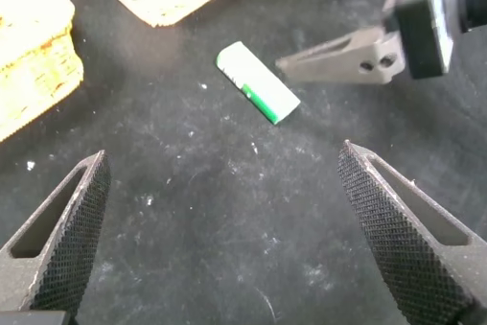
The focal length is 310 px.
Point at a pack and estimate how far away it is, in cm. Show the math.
Position in the image: (258, 82)
Edge pixels: (224, 48), (288, 114)
Apparent span = √((288 - 224)² + (114 - 48)²) = 92 px
True span ≈ 8.5 cm
Distance from the camera = focal length × true span / apparent span = 310 × 8.5 / 92 = 28.6 cm
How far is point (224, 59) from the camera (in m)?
0.28
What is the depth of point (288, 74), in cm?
20.7
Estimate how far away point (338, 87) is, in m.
0.31
